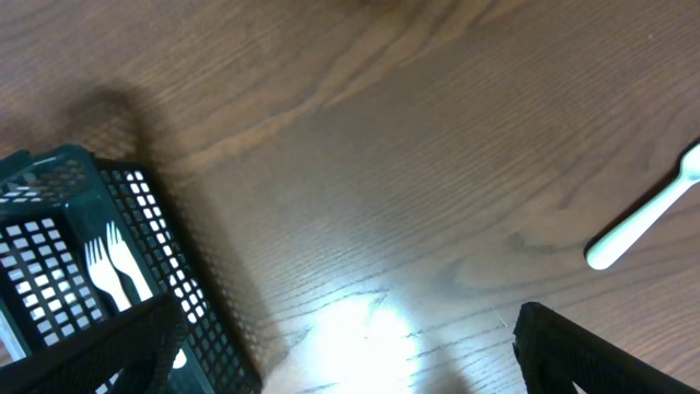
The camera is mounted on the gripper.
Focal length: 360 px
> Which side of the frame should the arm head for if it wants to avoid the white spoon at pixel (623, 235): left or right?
left
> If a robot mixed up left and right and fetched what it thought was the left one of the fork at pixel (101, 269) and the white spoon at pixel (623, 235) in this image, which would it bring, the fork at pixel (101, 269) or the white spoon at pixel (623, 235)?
the white spoon
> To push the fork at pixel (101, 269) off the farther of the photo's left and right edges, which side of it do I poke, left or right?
left
